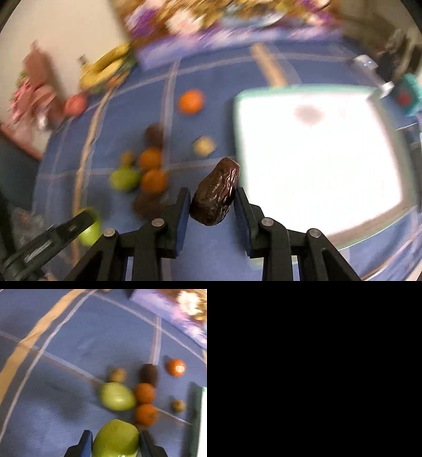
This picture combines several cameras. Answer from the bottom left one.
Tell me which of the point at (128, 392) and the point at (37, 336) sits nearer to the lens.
the point at (128, 392)
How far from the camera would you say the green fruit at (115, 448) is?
3.8 inches
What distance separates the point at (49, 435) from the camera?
6.4 inches
